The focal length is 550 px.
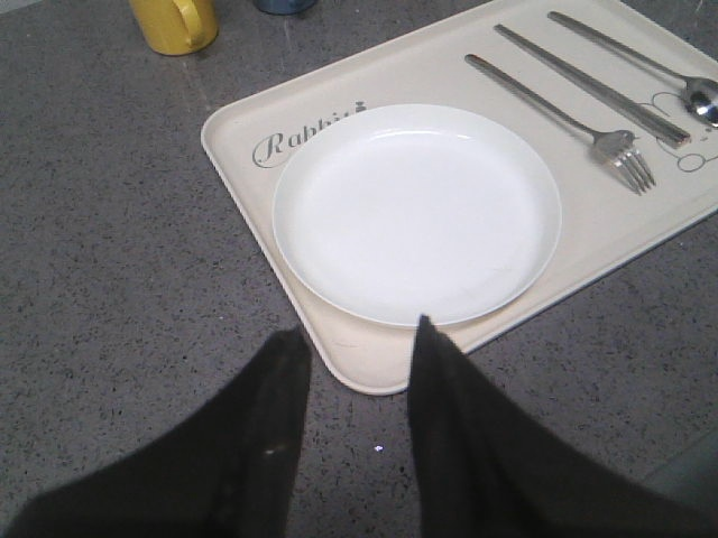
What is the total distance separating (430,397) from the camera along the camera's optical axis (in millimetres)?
106

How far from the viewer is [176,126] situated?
0.445 m

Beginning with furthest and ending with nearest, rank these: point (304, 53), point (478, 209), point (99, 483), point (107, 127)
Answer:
point (304, 53), point (107, 127), point (478, 209), point (99, 483)

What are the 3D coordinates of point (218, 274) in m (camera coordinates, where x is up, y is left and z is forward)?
(-0.019, 0.092, 0.356)

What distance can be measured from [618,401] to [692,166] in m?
0.188

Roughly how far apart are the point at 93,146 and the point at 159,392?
0.742ft

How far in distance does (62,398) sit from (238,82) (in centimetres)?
28.4

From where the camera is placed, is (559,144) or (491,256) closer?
(491,256)

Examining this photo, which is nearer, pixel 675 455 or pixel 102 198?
pixel 675 455

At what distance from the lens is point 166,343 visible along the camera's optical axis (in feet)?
1.079

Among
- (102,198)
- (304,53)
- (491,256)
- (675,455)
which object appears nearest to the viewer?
(675,455)

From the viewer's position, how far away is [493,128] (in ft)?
1.308

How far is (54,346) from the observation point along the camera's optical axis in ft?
1.090

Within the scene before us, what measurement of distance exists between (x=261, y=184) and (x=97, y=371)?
162 millimetres

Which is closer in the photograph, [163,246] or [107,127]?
[163,246]

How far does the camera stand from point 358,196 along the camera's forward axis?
1.263ft

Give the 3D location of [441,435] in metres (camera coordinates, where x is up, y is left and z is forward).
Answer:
(-0.033, -0.014, 0.095)

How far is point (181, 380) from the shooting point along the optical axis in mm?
314

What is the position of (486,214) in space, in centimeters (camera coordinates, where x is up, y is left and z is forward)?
(2.0, -8.4, 36.8)

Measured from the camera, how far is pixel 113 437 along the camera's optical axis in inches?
11.71

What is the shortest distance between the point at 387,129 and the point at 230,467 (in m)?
0.368

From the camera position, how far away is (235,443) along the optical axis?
74mm

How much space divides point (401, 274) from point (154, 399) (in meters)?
0.160
